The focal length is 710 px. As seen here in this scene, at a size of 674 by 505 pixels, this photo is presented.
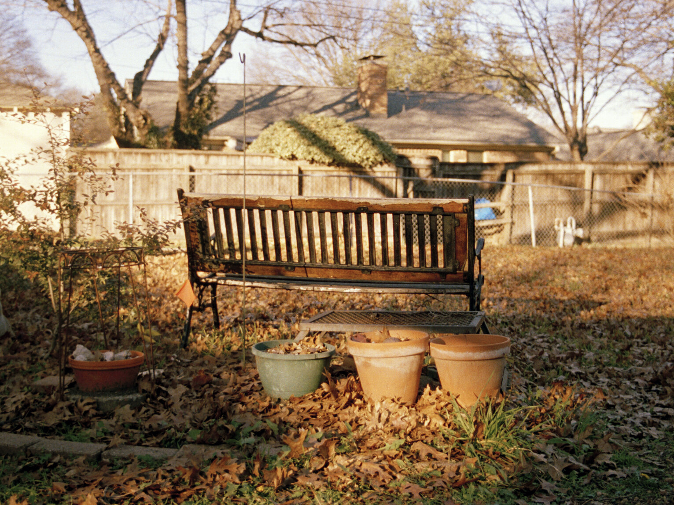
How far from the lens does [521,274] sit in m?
10.9

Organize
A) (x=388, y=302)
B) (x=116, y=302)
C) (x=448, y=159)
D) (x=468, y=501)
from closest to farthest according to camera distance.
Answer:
(x=468, y=501) → (x=116, y=302) → (x=388, y=302) → (x=448, y=159)

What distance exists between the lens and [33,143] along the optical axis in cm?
1815

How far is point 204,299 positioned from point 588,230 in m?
12.0

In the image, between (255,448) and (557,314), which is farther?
(557,314)

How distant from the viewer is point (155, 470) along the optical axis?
352cm

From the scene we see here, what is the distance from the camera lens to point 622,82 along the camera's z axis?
78.2 ft

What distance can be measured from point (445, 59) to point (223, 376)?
28441 mm

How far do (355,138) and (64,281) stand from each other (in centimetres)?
1107

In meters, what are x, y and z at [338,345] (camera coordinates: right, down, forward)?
(0.02, 0.79, 6.12)

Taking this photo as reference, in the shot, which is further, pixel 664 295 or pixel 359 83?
pixel 359 83

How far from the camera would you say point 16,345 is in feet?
20.1

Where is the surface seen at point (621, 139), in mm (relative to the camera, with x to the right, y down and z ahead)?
(9922, -3945, 24768)

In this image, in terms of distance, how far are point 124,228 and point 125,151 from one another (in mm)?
11399

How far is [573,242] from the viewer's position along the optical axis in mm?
16706

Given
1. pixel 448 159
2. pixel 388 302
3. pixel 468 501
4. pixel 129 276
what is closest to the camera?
pixel 468 501

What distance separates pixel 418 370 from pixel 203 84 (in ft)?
60.3

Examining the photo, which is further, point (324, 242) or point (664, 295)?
point (664, 295)

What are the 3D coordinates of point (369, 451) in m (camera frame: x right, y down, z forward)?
(0.17, 1.05, 3.80)

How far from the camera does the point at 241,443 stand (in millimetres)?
3872

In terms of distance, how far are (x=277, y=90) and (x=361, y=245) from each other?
22581 mm

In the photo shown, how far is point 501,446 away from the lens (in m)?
3.71

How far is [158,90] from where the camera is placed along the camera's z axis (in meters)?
26.8
